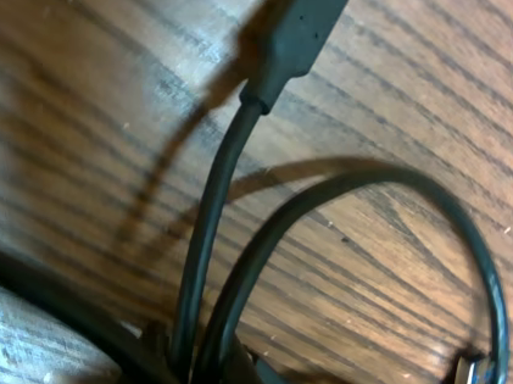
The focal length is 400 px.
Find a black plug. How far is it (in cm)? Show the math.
Location: (286, 59)
Edge pixels: (265, 26), (317, 55)
Size in pixels = sqrt((317 - 265)^2 + (55 - 26)^2) = 60 px
True size: about 1.3 cm
Distance from the camera = focal length * true size / size in pixels = 400 * 1.3 / 60 = 8.7 cm
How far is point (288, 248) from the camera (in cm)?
10.3
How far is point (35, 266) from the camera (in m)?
0.09
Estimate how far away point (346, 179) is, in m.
0.10
